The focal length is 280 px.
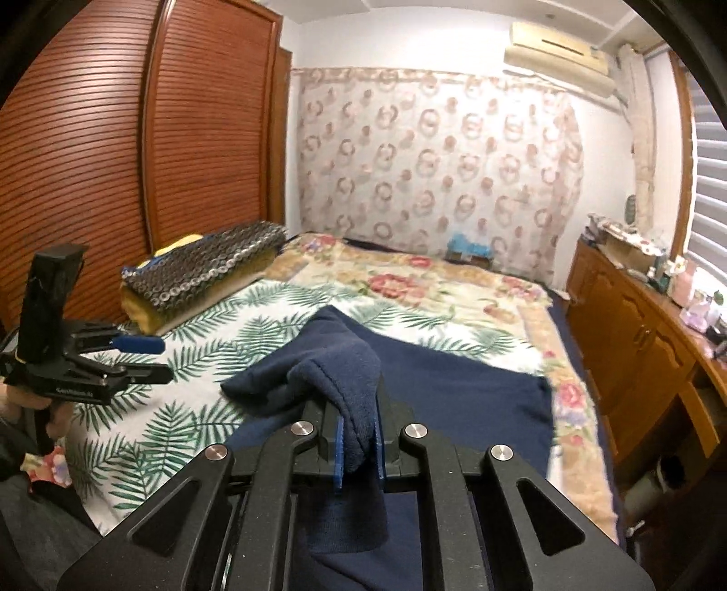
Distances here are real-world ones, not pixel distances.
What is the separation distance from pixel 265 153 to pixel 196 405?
134.8 centimetres

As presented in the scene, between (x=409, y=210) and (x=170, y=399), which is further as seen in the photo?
(x=409, y=210)

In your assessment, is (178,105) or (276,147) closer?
(178,105)

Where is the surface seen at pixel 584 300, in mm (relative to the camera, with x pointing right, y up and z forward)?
(1560, 9, 1437)

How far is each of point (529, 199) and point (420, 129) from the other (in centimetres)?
93.1

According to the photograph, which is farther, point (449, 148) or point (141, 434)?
point (449, 148)

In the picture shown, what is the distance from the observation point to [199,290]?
0.41 metres

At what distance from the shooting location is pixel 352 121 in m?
1.86

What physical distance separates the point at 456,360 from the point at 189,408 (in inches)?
13.05

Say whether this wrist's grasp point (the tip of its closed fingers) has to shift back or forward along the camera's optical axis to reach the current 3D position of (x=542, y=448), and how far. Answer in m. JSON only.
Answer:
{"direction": "forward", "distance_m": 0.064}

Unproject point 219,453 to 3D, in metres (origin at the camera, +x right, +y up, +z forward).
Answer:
(-0.037, -0.041, 0.062)

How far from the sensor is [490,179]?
171.0 cm

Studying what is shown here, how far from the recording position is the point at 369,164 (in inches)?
77.98

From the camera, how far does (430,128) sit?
5.596ft

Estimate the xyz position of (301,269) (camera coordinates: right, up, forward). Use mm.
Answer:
(-245, 147, 1259)

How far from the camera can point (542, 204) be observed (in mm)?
1591

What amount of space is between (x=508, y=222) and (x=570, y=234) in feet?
1.77

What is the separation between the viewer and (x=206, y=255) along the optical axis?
17.82 inches

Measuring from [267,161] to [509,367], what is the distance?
55.60 inches

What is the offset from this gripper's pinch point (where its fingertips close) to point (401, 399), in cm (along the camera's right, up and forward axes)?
(4.9, -6.8, 15.7)

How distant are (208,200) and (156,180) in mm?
285

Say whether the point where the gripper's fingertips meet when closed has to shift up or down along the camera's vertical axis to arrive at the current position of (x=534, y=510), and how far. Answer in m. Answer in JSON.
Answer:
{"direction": "down", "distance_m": 0.019}

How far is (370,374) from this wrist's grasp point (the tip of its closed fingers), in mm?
24

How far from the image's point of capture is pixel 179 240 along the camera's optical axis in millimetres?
845

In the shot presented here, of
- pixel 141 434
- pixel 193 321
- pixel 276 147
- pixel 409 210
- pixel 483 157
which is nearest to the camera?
pixel 141 434

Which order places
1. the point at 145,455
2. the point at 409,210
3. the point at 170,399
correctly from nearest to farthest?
the point at 145,455
the point at 170,399
the point at 409,210

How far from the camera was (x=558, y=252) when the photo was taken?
1.70 metres
